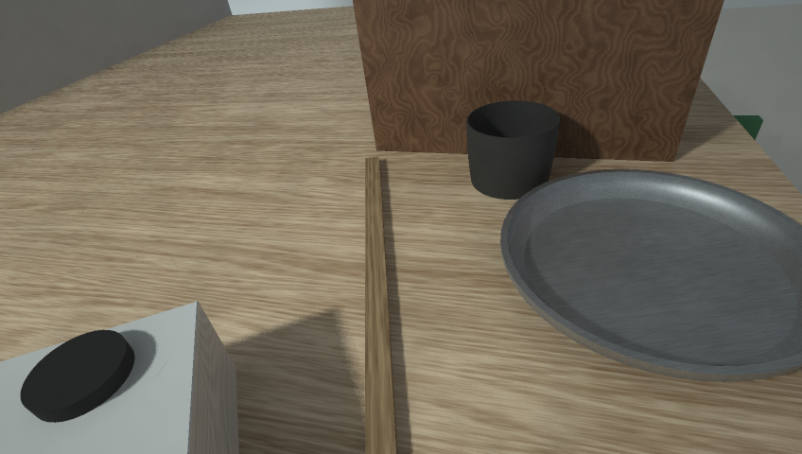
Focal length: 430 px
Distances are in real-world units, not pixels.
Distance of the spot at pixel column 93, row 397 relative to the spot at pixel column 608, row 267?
26 centimetres
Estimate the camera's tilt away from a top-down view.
53 deg
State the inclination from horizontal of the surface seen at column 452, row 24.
90 deg
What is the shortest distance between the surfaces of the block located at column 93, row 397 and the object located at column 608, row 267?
16 centimetres
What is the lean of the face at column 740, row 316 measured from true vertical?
90 deg
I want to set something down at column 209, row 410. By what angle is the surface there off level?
90 deg
